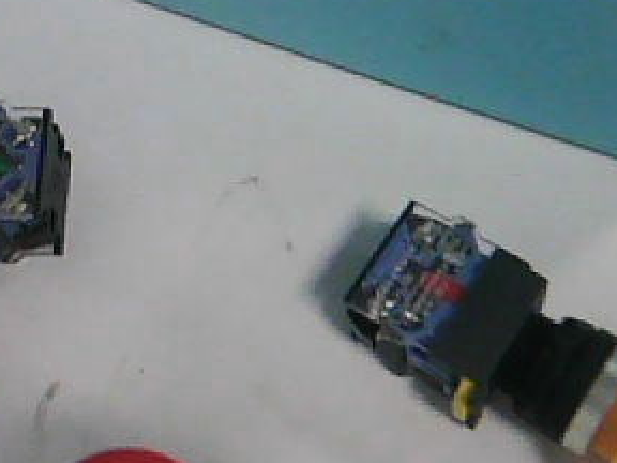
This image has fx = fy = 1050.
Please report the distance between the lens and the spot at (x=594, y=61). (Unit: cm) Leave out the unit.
25.5

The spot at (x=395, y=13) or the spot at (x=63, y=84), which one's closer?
spot at (x=395, y=13)

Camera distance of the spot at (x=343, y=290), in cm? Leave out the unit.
29.3

